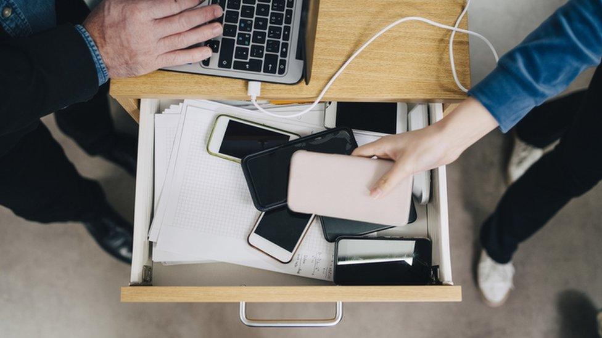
Tell me the distance from the camera to the white smartphone @ (421, 177).
A. 32.3 inches B. 62.7 inches
A.
From where the camera is, is the point at (528, 68) the more distant one compared to the point at (236, 238)?
A. Yes B. No
B.
Now find how far the denim shirt cuff @ (94, 55) is from the white smartphone @ (421, 177).
A. 10.7 inches B. 17.4 inches
B.
